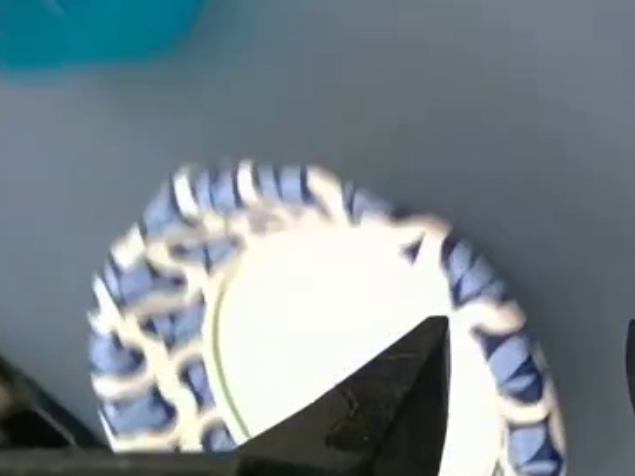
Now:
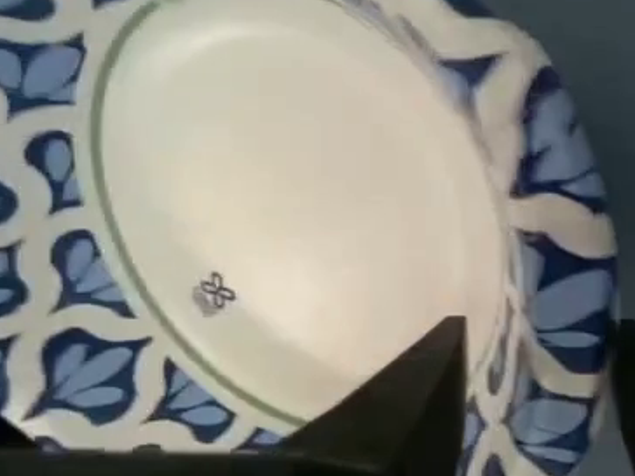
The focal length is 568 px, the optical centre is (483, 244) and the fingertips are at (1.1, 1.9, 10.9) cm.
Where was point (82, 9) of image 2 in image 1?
[202, 280]
